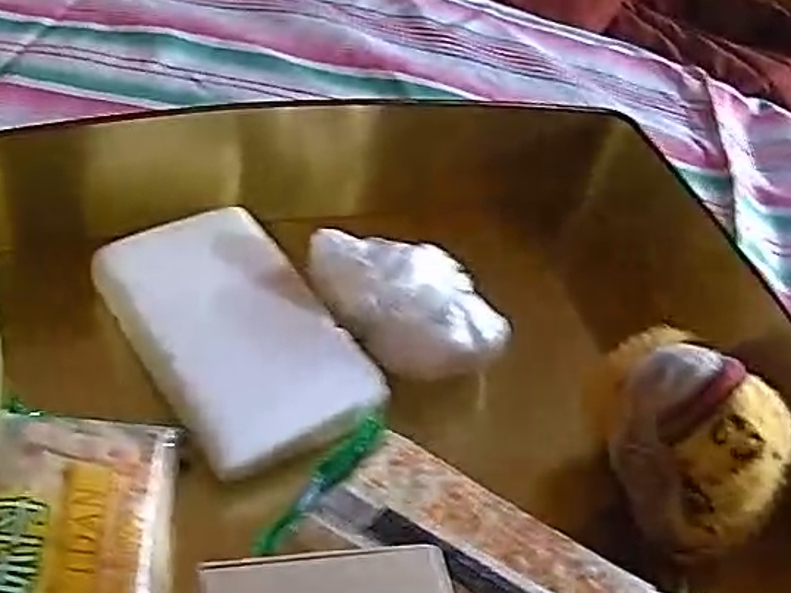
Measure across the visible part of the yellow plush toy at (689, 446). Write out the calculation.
True size ≈ 5.6 cm
Edges: (619, 492), (776, 391)
Size in pixels = √((776 − 619)² + (492 − 391)²) = 187 px
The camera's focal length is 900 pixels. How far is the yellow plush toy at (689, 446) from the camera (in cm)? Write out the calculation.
Depth = focal length × true size / size in pixels = 900 × 5.6 / 187 = 27.0 cm
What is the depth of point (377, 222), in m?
0.342
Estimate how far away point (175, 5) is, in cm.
42.7
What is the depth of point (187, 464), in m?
0.251
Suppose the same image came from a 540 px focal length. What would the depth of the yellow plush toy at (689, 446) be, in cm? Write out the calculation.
Depth = focal length × true size / size in pixels = 540 × 5.6 / 187 = 16.2 cm
